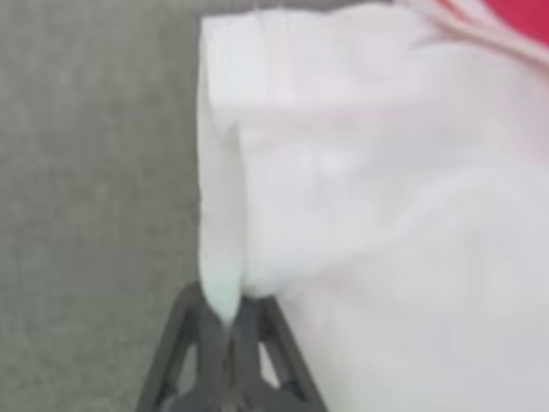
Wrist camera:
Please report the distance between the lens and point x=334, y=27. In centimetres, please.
13.2 centimetres.
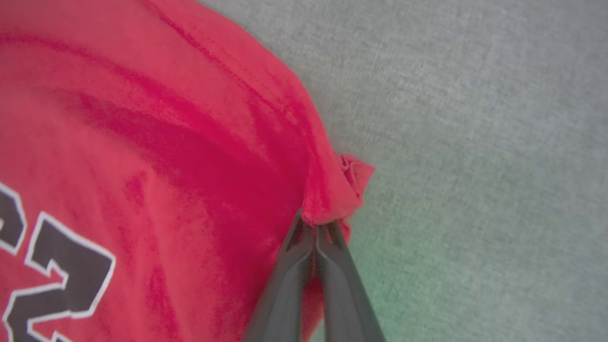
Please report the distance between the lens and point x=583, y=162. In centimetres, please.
12.3 centimetres.
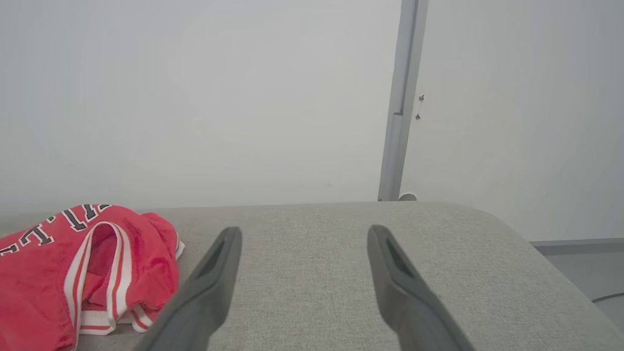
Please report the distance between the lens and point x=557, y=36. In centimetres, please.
64.4 centimetres.
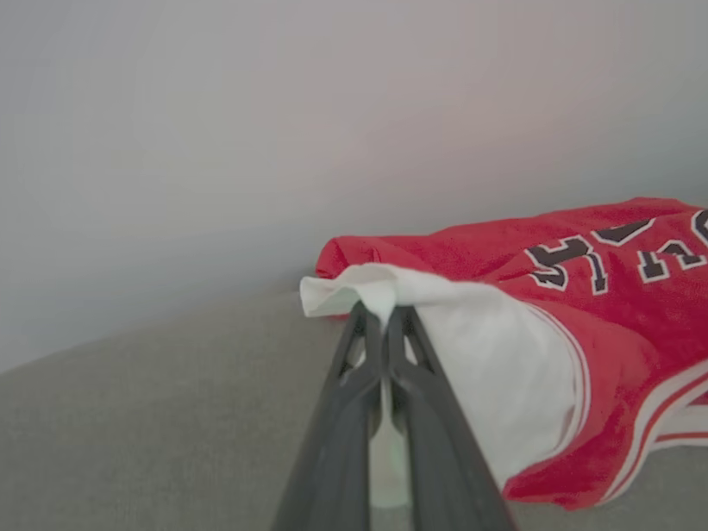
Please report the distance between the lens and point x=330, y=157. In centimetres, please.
36.0 centimetres.
